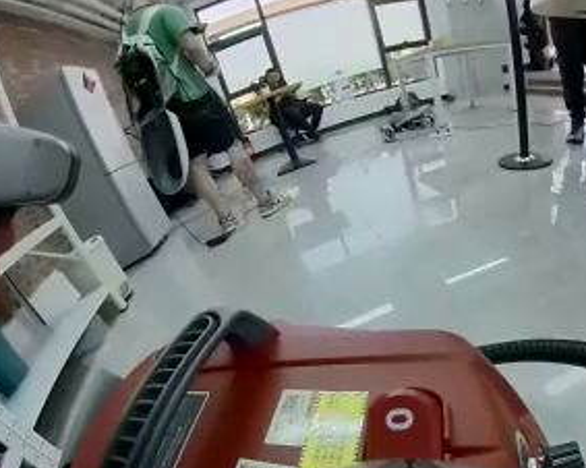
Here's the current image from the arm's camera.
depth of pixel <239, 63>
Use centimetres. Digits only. 513.2
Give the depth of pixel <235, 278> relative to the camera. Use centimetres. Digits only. 144.2
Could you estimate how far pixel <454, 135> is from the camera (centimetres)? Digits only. 234.7
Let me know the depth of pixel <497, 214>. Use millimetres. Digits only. 1001
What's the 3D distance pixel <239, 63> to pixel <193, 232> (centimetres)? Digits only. 369.1
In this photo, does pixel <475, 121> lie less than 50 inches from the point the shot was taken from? No.
